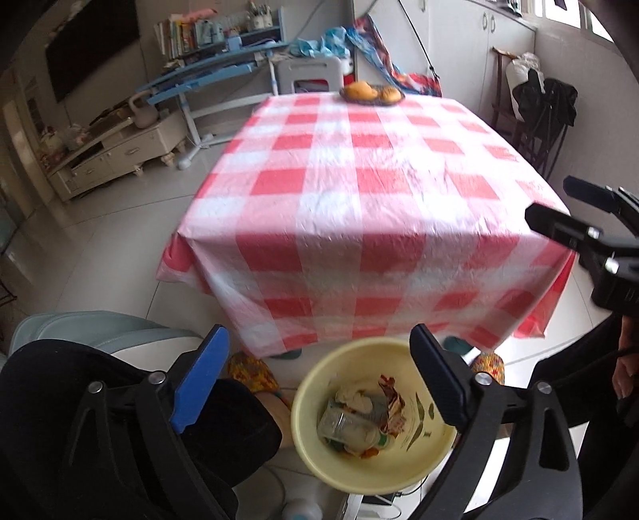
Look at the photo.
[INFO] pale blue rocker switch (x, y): pale blue rocker switch not visible
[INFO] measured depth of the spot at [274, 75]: 1068 millimeters
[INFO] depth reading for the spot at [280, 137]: 347 millimeters
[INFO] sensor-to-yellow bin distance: 289 millimeters
